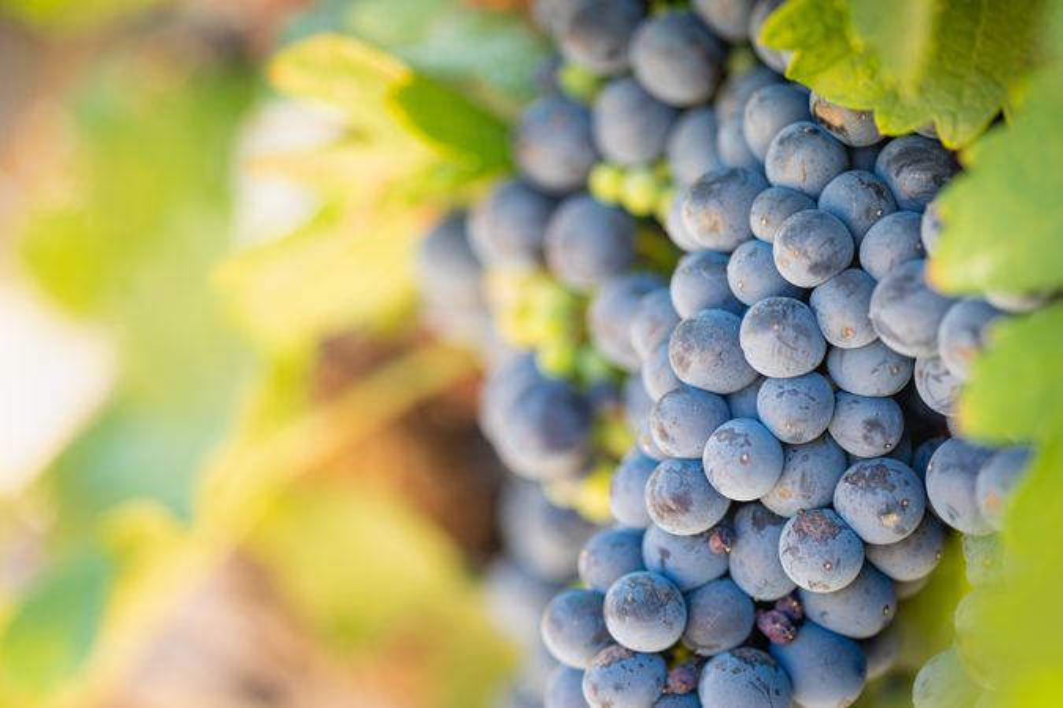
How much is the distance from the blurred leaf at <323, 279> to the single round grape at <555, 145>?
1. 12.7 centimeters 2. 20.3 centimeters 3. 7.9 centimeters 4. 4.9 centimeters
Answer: 3
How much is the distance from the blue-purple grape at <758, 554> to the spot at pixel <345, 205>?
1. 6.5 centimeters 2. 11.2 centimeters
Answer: 2
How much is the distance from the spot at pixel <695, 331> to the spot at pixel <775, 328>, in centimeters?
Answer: 1.1 centimeters
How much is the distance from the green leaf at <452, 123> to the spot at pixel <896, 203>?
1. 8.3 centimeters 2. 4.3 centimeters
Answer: 1
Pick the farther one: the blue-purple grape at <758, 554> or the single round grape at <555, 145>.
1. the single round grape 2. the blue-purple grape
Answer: 1
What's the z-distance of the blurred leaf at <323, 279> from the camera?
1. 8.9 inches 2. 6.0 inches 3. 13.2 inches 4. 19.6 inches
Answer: 3
